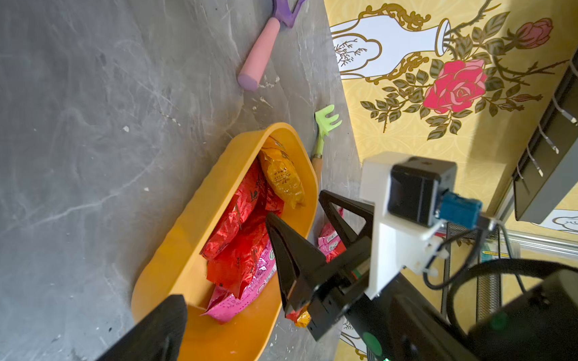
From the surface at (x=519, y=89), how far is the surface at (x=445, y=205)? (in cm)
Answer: 52.8
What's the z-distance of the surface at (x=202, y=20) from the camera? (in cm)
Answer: 22.8
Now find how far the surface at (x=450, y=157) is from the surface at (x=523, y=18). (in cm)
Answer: 33.9
